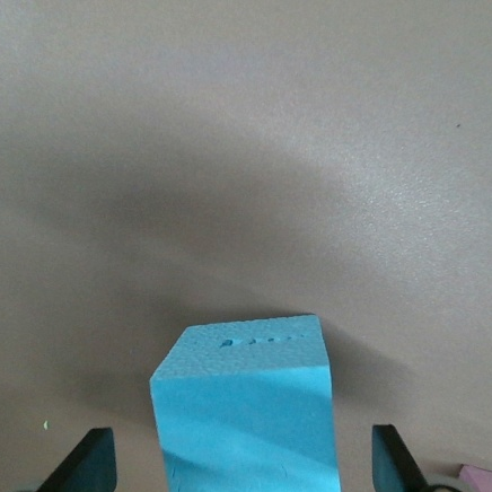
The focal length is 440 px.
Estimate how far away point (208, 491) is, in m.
0.145
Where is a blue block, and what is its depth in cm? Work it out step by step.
Pixel: (242, 388)
Edges: (160, 438), (332, 422)
Size in pixels = √((332 - 160)² + (438 - 422)²) = 173 px
True size ≈ 5.6 cm
Distance = focal length · true size / size in pixels = 440 · 5.6 / 173 = 14.2 cm
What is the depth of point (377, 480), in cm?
14.3
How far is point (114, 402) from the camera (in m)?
0.203
